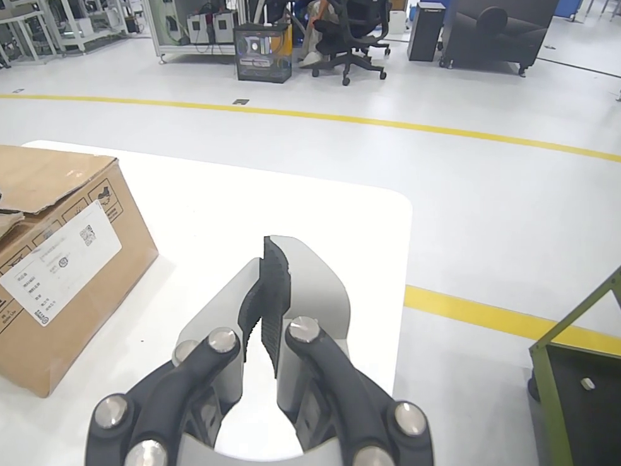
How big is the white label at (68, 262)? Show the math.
Real size ≈ 12.6 cm
Edge pixels: (20, 303), (112, 227)
Size in the image = √((112 - 20)² + (303 - 227)²) = 119 px
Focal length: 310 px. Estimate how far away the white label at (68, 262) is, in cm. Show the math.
Distance from the camera = focal length × real size / size in the image = 310 × 12.6 / 119 = 32.8 cm
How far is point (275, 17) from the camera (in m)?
2.652
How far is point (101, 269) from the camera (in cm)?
37.5
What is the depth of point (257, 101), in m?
2.405
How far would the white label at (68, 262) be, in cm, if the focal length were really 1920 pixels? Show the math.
Distance from the camera = focal length × real size / size in the image = 1920 × 12.6 / 119 = 203.3 cm
